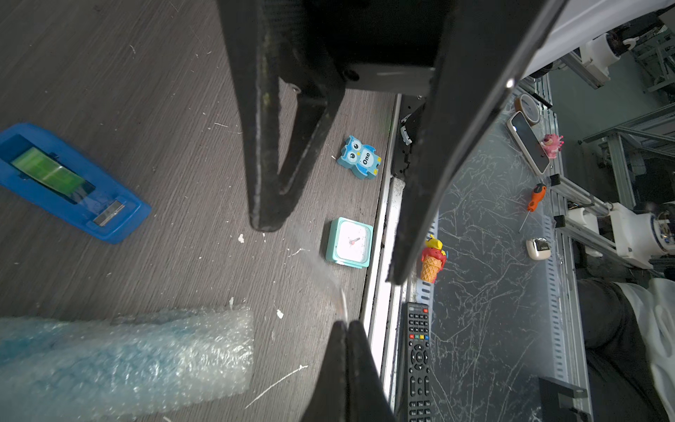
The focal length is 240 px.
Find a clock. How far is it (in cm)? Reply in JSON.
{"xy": [350, 238], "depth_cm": 34.8}
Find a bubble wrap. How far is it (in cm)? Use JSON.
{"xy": [162, 361], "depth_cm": 20.2}
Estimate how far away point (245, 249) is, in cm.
31.1
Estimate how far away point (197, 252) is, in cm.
28.8
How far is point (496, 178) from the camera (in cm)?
55.9
